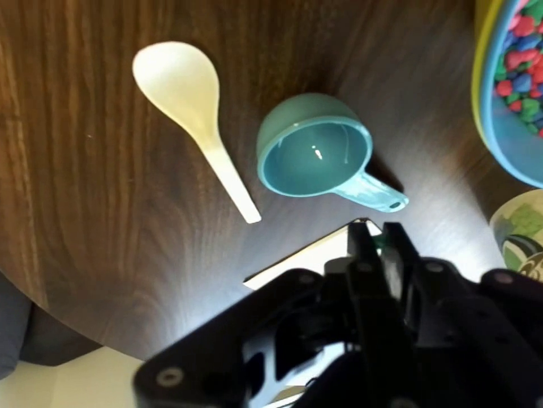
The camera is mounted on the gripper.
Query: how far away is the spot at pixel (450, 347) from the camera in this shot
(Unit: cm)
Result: 9.4 cm.
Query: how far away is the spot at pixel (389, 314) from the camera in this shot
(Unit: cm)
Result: 9.6 cm.
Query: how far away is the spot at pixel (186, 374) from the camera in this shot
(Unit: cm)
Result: 8.6 cm.
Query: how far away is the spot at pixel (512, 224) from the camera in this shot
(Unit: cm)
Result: 31.0 cm.
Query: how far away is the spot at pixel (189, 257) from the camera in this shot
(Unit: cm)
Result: 32.9 cm.
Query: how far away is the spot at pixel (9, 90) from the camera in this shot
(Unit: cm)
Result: 20.9 cm.
